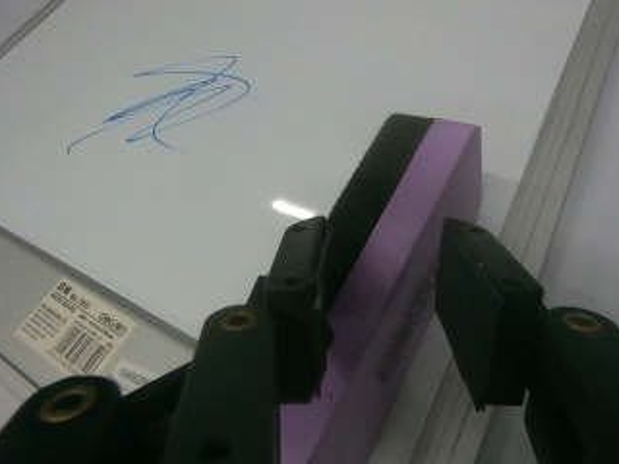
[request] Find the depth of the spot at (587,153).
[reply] Around 16.6cm.
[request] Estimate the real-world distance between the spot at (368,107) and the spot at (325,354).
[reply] Around 15.5cm.
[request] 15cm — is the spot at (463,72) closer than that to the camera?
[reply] Nope.
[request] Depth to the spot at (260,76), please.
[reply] Around 24.8cm.
